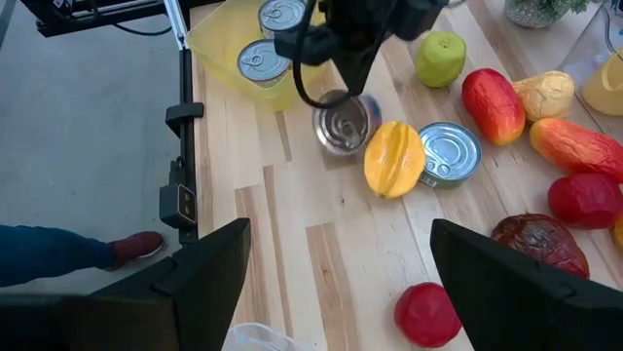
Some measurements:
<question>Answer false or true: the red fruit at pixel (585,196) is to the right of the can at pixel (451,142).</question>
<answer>True</answer>
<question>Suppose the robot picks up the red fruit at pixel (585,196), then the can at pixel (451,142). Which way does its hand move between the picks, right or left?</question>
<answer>Left</answer>
